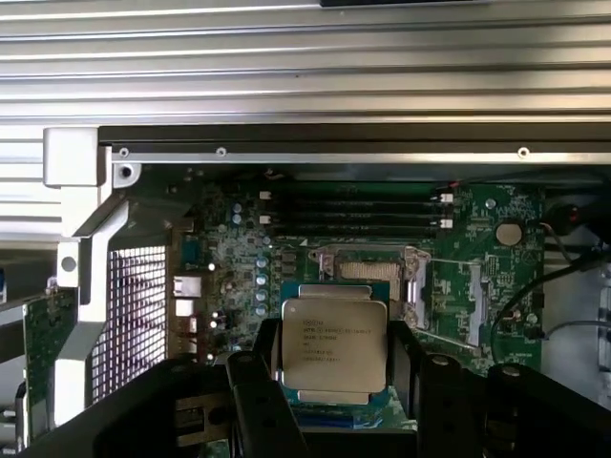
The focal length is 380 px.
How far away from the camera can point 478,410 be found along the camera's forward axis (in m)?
0.09

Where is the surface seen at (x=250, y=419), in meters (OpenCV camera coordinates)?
(-0.011, 0.037, 0.075)

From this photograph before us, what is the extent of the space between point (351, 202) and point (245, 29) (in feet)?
0.65

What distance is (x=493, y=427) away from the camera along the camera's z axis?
0.09m

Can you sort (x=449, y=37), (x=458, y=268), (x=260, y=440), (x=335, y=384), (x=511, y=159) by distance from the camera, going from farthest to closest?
(x=449, y=37) > (x=458, y=268) > (x=511, y=159) > (x=335, y=384) > (x=260, y=440)

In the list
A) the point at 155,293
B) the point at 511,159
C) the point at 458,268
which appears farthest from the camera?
the point at 458,268

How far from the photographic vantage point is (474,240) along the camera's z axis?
313mm

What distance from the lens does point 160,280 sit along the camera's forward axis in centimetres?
29.6

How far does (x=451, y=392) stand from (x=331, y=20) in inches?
13.85

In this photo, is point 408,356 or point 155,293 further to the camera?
point 155,293

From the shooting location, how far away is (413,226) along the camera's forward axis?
1.034 ft

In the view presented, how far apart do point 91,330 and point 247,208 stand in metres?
0.17

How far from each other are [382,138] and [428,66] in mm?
215

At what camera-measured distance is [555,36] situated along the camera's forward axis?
1.069 feet

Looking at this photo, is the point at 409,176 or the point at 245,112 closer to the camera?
the point at 409,176

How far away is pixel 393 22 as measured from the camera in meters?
0.34

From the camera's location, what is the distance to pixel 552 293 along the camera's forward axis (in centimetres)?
32.0

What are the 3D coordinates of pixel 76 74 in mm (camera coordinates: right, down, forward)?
(-228, -159, 372)

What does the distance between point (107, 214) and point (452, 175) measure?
0.770 ft

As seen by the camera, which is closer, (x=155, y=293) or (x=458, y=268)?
(x=155, y=293)

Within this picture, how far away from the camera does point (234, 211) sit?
329mm

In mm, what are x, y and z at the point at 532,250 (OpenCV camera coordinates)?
(188, 14, 309)

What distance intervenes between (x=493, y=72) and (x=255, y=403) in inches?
14.09
